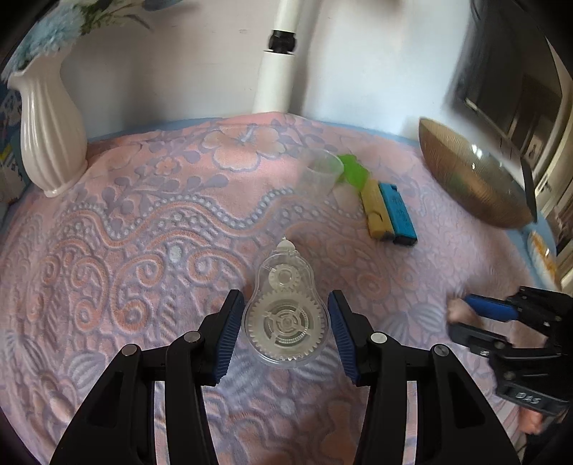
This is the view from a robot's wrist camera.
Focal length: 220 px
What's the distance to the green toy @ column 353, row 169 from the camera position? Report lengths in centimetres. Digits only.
20.0
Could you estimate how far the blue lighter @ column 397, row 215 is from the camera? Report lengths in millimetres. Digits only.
186
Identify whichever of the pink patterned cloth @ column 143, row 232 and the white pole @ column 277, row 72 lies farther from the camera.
white pole
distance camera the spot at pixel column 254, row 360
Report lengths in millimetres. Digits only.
105
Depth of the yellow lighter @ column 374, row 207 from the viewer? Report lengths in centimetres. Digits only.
18.8
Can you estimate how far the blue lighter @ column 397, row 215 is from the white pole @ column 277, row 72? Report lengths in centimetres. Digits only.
21.0
